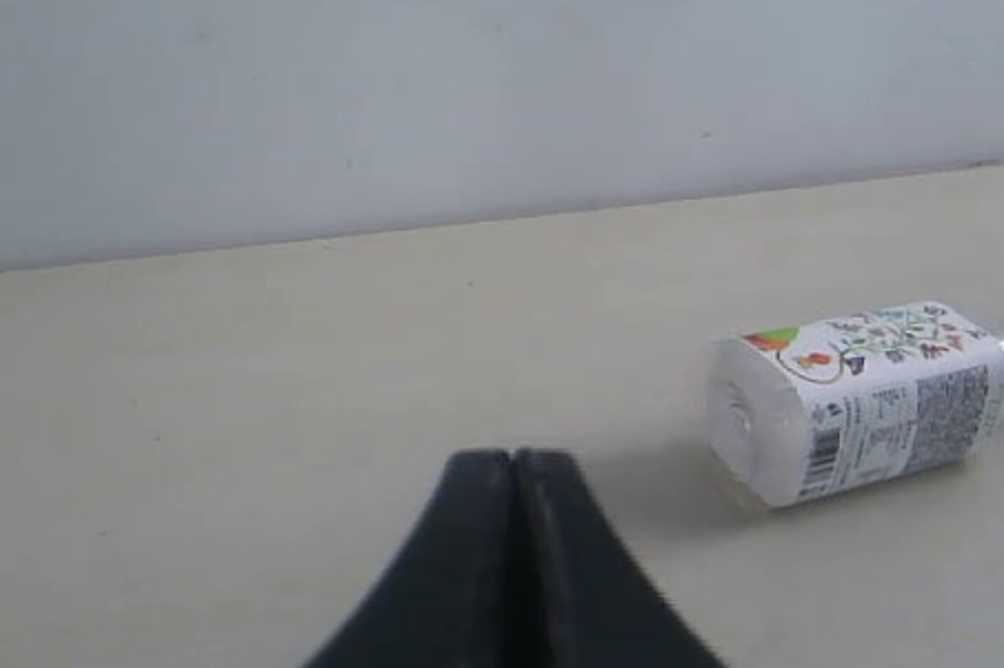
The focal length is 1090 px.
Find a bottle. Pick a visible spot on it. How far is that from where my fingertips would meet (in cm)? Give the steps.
Where the fingertips would meet: pixel (525, 530), depth ≈ 12.0 cm
Bottle: pixel (867, 398), depth ≈ 43.5 cm
Forward = object depth - fingertip depth = 43.5 - 12.0 = 31.5 cm
Right of the fingertips ≈ 14.0 cm
Down from the fingertips ≈ 3.1 cm
Straight-line distance = sqrt(forward^2 + right^2 + down^2) = sqrt(31.5^2 + 14.0^2 + 3.1^2) = 34.6 cm
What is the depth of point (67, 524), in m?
0.422
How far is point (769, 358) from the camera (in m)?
0.440
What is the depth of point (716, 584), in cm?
41.2
